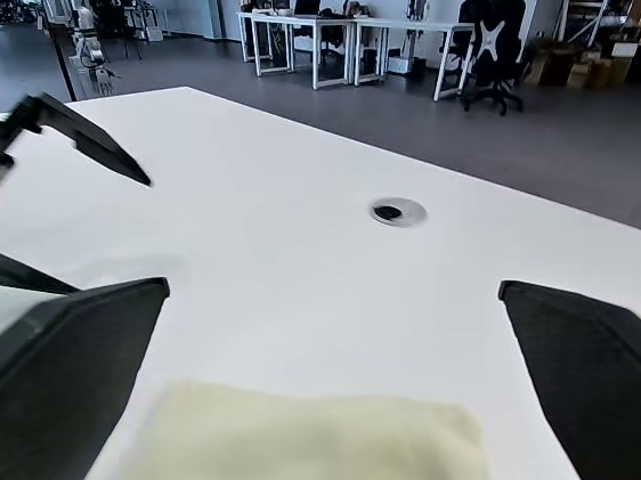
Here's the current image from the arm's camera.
Question: Where along the depth axis is the point at <250, 211>, counting from the camera?
Answer: Looks like 0.349 m.

Question: Estimate depth: the shirt at pixel <303, 457>.
Answer: Its depth is about 0.151 m.

Question: Range to the point at <152, 254>?
Answer: The depth is 0.291 m.

Question: Ranking the point at <335, 170> and the point at <605, 222> by distance from the camera, which comes out farther?
Answer: That would be the point at <335, 170>.

Question: How far is the point at <225, 232> from where the picture was taken?
Answer: Maybe 0.319 m.

Question: what depth is the point at <412, 322> at
Answer: Close to 0.221 m.

Question: Depth to the point at <193, 184>, please.
Answer: Maybe 0.405 m.

